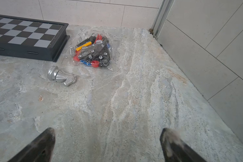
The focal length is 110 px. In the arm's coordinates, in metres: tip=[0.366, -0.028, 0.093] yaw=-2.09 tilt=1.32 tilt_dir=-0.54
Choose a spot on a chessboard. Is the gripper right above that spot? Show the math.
Chessboard: pixel (5, 34)
Going straight down, the gripper lands at: (98, 160)
Gap right in the image: about -0.230 m
Gap up in the image: about 0.214 m
Image right, in the arm's axes = (cos(yaw), sin(yaw)) = (cos(-2.09), sin(-2.09)) = (-0.496, -0.868)
Image up, in the arm's axes = (-sin(yaw), cos(yaw)) = (0.868, -0.496)
Move = gap right * image right + gap up * image up = -0.230 * (-0.496, -0.868) + 0.214 * (0.868, -0.496) = (0.300, 0.093) m
Target = tip + move = (0.366, -0.028) + (0.300, 0.093) = (0.666, 0.065) m
Distance to move = sqrt(0.300^2 + 0.093^2) = 0.314 m
Lined up (within 0.02 m)? 0.314 >= 0.02, so no
